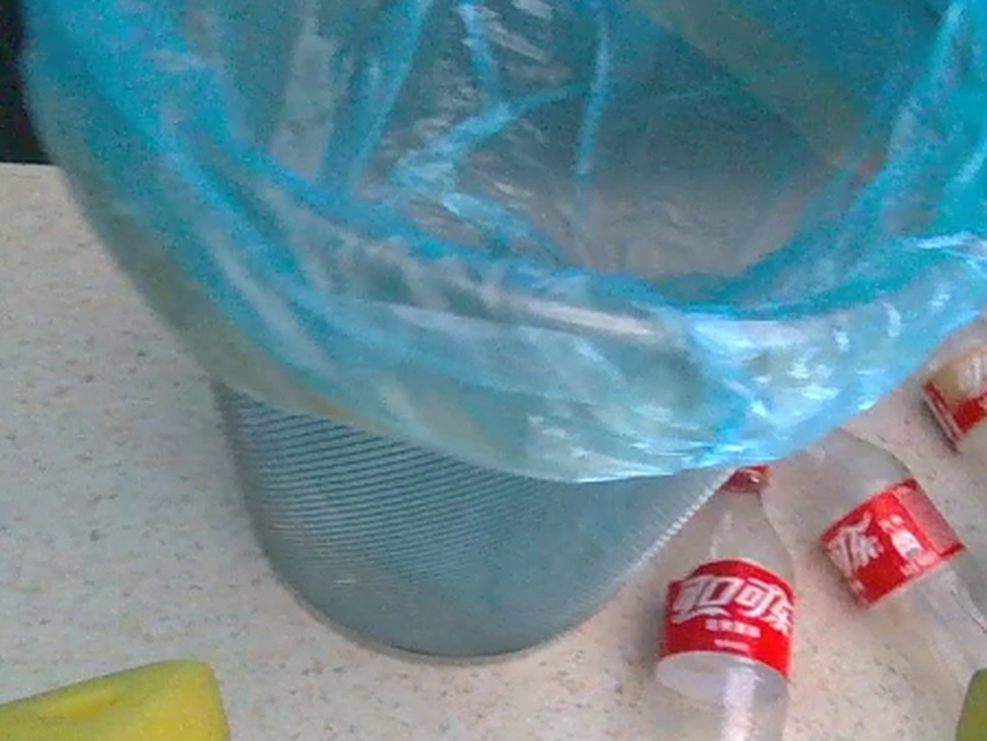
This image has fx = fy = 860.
1. Would the gripper fingertips undershoot the light-blue bag @ x=579, y=177 given a forward move of 300 millimetres? Answer yes or no.
Yes
2. From the gripper's point of view, is the light-blue bag @ x=579, y=177 at most 10 millimetres off center from its aim line? Answer yes or no.
No
